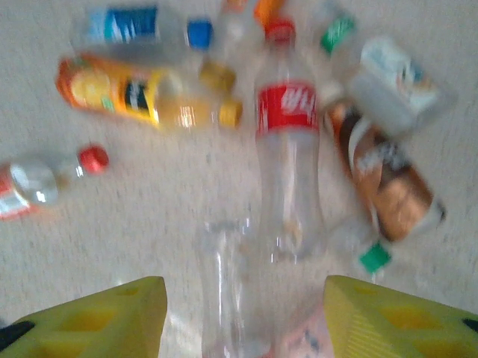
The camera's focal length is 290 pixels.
Looking from the bottom of the picture upward, is the white cap seen at x=332, y=91 seen later than the red cap seen at x=93, y=158? Answer: Yes
Of the white cap seen at x=332, y=91 and the red cap seen at x=93, y=158, how many sit further right in the photo than the red cap seen at x=93, y=158: none or one? Answer: One
Which way would a fan aimed from the white cap seen at x=332, y=91 at the red cap seen at x=93, y=158 push the air, left or right as seen by the camera? Answer: Left
